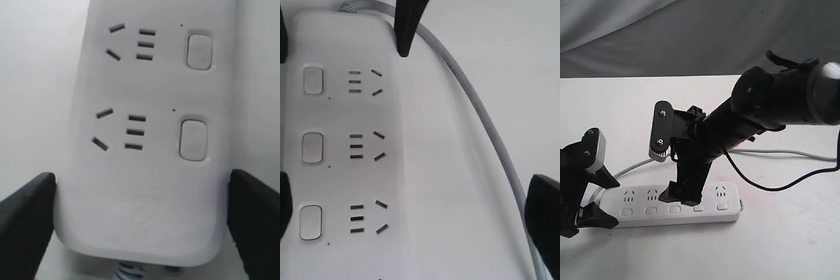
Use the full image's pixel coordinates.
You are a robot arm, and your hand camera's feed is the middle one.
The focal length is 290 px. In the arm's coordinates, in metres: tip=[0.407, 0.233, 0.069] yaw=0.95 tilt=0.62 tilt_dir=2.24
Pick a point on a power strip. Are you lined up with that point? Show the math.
Power strip: pixel (338, 175)
Where the gripper would land if it went straight down: (388, 204)
Error right in the image ≈ -0.030 m
Error up in the image ≈ 0.016 m
Image right, in the arm's axes = (cos(yaw), sin(yaw)) = (cos(0.95), sin(0.95)) = (0.582, 0.813)
Image up, in the arm's axes = (-sin(yaw), cos(yaw)) = (-0.813, 0.582)
Move = error right × image right + error up × image up = -0.030 × (0.582, 0.813) + 0.016 × (-0.813, 0.582) = (-0.030, -0.015) m
Goal = tip + move = (0.407, 0.233) + (-0.030, -0.015) = (0.377, 0.218) m
Distance to move = √((-0.030)² + (-0.015)²) = 0.034 m
Lined up (within 0.02 m)? 0.034 ≥ 0.02, so no
